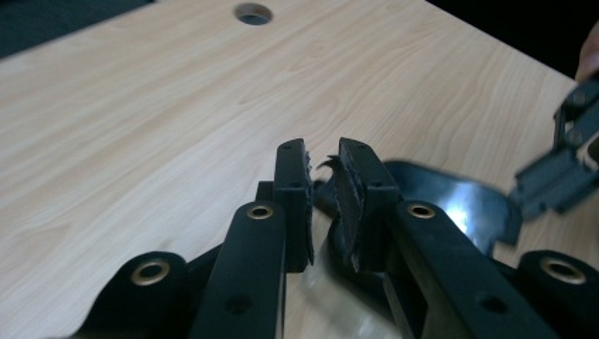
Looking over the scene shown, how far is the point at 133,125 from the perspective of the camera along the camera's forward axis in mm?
268

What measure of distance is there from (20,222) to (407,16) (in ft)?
1.649

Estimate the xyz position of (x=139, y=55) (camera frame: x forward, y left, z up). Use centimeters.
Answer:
(31.5, 16.6, 11.8)

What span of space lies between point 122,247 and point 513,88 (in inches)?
18.58

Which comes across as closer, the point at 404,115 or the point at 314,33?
the point at 404,115

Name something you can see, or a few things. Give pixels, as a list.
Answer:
- lid [452,201]

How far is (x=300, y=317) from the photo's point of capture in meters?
0.208

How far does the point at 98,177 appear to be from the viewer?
0.778ft

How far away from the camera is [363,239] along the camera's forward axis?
77 mm

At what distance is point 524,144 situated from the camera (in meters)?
0.342

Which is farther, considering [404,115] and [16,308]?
[404,115]

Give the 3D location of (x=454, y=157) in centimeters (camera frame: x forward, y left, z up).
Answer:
(31.3, -15.8, 1.3)

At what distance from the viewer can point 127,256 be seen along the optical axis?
210 millimetres

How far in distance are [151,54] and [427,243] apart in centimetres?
34.4

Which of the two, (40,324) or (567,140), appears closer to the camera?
(567,140)

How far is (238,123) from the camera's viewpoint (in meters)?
0.289

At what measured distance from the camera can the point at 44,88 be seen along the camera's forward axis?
10.76 inches
